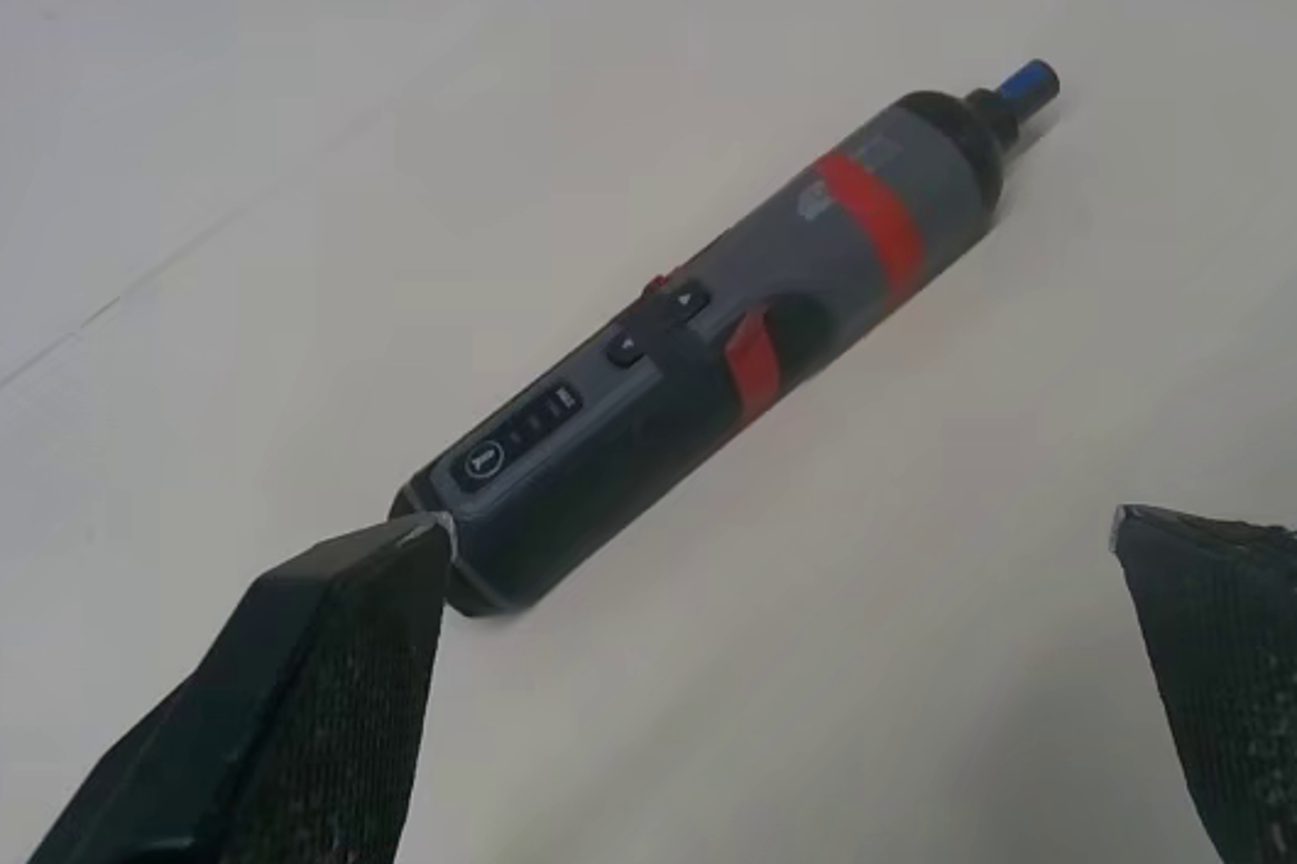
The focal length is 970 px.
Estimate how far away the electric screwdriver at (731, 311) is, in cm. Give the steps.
True size ~ 3.5 cm
Edges: (690, 260), (791, 386)
Apparent size = sqrt((791 - 690)**2 + (386 - 260)**2) = 161 px
Depth = focal length * true size / apparent size = 970 * 3.5 / 161 = 21.1 cm
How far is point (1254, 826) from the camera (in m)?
0.076
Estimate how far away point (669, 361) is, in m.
0.201
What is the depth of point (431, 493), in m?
0.199
